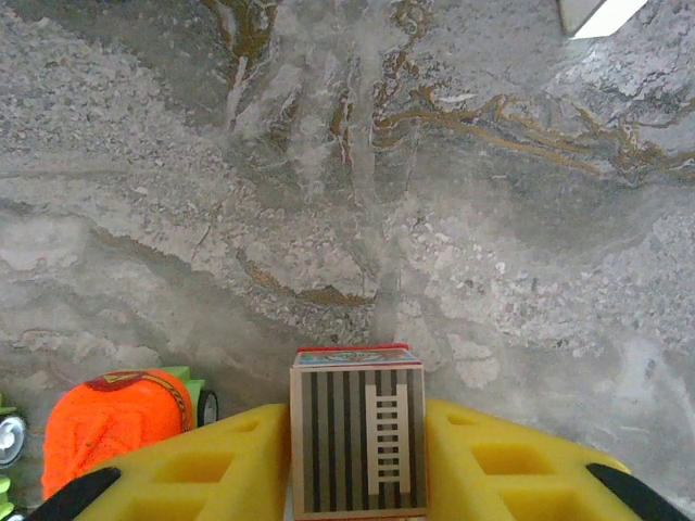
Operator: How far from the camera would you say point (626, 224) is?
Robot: 12.2cm
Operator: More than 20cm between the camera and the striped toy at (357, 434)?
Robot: no
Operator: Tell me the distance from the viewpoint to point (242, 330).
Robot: 11.7cm
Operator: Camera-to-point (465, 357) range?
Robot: 11.8cm
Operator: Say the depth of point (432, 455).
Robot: 7.7cm
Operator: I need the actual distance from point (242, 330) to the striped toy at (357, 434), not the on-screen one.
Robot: 5.0cm
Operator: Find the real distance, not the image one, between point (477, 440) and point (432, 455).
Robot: 1.0cm
